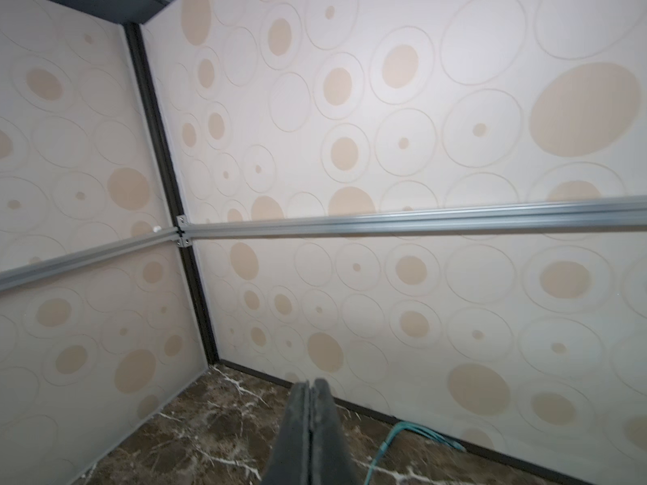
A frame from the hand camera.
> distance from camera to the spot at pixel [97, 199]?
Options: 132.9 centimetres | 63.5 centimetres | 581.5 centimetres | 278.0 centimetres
63.5 centimetres
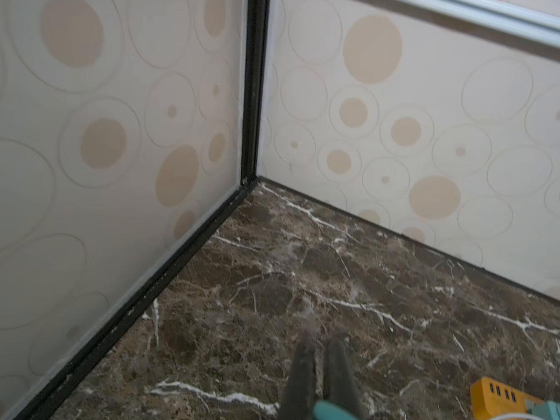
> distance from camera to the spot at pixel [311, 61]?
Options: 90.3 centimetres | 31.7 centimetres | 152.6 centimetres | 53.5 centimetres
53.5 centimetres
